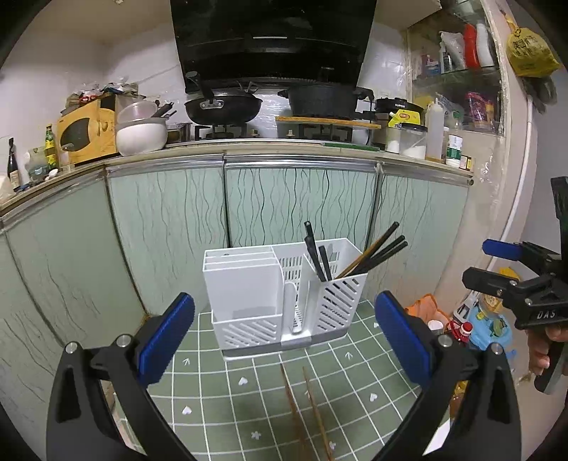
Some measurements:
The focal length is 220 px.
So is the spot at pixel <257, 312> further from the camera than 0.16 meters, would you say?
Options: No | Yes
Yes
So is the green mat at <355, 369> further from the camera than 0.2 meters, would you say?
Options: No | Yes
Yes
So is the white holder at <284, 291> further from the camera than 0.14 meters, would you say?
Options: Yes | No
Yes
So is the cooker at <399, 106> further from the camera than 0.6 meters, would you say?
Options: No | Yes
Yes
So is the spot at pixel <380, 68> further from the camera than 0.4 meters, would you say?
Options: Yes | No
Yes
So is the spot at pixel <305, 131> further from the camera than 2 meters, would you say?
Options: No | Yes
No
